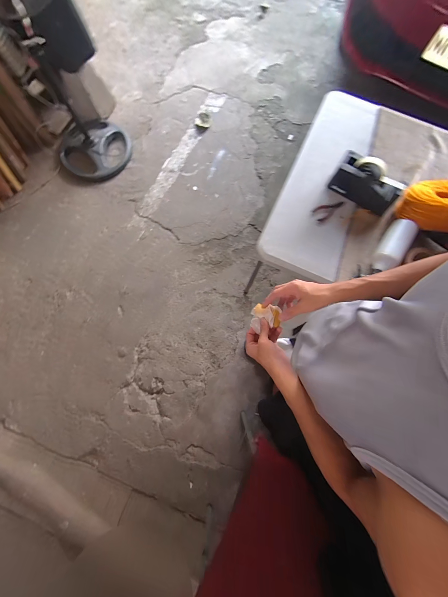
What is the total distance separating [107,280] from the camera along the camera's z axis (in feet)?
4.92

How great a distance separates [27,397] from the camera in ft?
4.46

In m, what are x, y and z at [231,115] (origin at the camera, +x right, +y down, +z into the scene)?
(0.053, -1.374, 1.782)

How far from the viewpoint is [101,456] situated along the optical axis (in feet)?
4.20

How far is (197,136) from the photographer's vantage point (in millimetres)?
1734

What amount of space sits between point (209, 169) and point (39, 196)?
1.16 meters

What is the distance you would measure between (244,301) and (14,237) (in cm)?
156.1

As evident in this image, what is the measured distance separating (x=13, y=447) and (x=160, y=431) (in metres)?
0.80

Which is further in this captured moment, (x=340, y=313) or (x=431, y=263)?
(x=340, y=313)

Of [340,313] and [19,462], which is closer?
[340,313]

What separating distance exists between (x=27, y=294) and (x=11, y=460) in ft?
3.02

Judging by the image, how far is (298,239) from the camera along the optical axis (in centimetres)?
75.2

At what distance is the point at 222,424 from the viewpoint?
4.296 feet

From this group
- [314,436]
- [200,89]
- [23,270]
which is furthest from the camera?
[200,89]

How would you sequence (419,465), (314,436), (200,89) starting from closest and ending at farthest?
(419,465), (314,436), (200,89)

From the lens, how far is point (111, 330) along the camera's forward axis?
1.43 meters

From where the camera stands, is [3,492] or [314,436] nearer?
[314,436]

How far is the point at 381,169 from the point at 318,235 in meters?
0.24

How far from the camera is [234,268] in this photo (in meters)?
1.52

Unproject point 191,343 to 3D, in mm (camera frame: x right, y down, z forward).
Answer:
(-193, 270, 1410)

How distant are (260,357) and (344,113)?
3.061 feet

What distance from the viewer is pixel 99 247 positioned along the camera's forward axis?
1541 millimetres

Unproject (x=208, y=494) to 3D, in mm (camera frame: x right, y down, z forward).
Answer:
(-80, 1015, 1231)
